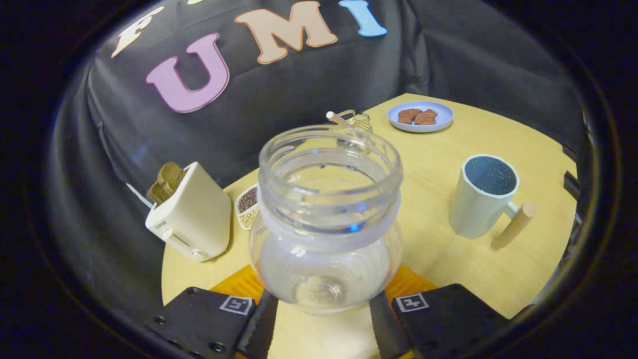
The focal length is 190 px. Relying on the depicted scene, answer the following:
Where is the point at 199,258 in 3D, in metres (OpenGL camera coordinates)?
(-0.243, -0.181, -0.289)

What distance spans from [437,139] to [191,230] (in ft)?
1.853

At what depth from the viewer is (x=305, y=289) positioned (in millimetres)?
80

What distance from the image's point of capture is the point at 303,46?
504 millimetres

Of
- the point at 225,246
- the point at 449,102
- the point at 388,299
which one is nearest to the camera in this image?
the point at 388,299

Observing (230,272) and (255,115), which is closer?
(230,272)

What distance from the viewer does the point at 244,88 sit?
1.731ft

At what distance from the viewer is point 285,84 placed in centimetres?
57.3

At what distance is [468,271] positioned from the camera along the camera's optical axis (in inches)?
5.99

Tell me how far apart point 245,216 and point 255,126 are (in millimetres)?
401

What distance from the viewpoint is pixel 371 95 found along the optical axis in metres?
0.702

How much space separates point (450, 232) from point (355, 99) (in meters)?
0.670

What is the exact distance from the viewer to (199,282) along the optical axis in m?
0.273

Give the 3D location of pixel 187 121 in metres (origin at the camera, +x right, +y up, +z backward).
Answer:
(-0.458, 0.230, -0.500)

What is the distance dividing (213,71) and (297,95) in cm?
32.5

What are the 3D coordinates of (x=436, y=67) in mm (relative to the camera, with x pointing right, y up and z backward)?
(623, 700, -674)

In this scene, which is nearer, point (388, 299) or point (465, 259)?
point (388, 299)

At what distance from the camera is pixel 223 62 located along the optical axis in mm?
440

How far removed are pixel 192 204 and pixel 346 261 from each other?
0.313 metres

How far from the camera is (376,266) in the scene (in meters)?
0.080

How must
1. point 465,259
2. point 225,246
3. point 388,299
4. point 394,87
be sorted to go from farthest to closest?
1. point 394,87
2. point 225,246
3. point 465,259
4. point 388,299

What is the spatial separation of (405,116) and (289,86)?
405 mm

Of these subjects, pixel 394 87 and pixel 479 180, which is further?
pixel 394 87
